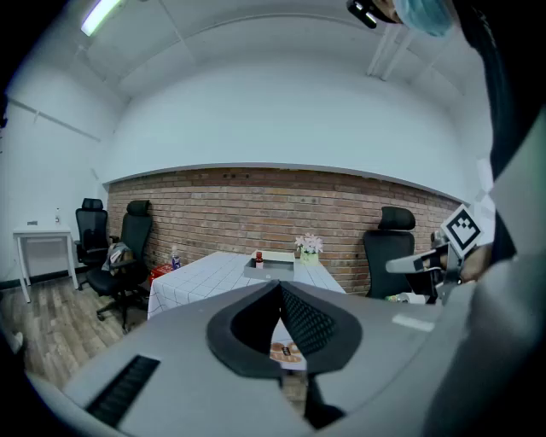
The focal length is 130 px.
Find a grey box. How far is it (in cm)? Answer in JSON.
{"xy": [281, 270], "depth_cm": 55.8}
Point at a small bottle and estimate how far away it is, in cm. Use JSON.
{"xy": [258, 253], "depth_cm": 64.9}
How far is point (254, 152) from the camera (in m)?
0.85
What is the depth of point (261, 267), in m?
0.65
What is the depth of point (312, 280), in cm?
58.8
